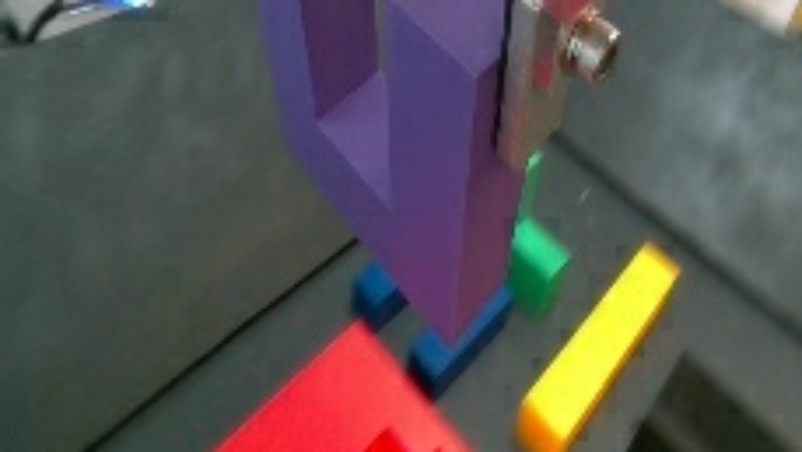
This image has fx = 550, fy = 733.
how long is the yellow bar @ [576, 383]
Don't use digits.
Answer:
Twenty-one centimetres
In the actual world, the green block @ [541, 261] is how far from the yellow bar @ [576, 383]? Don't use digits.
Answer:
Nine centimetres
